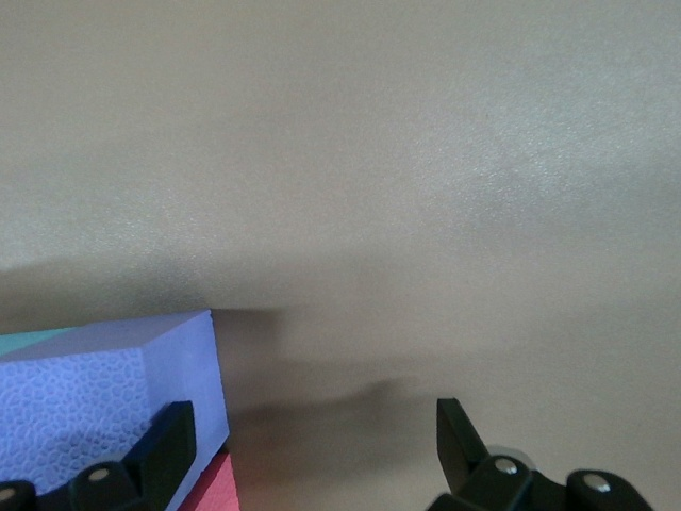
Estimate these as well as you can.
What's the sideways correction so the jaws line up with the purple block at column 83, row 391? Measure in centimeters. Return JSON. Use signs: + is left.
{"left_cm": 7.3}
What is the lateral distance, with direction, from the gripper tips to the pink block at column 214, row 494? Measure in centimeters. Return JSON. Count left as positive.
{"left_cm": 4.3}
